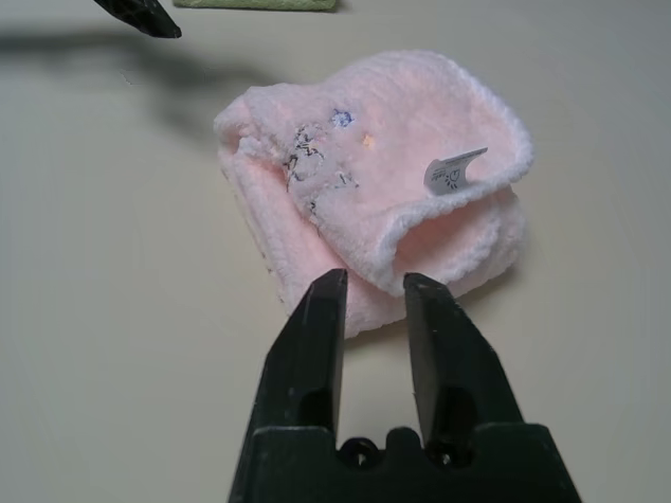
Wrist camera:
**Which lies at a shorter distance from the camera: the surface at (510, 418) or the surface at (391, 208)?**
The surface at (510, 418).

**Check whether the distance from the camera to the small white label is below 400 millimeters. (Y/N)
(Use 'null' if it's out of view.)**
Y.

